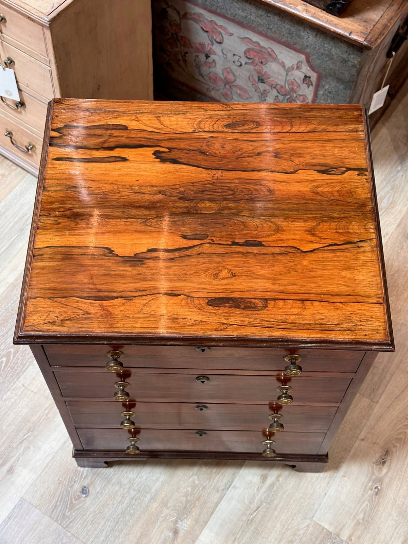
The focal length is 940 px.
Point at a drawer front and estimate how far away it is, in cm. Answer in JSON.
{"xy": [205, 358], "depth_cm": 158.1}
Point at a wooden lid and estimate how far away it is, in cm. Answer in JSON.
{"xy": [205, 226], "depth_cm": 159.1}
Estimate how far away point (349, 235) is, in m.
1.588
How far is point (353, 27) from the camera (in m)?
2.011
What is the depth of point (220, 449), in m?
1.940
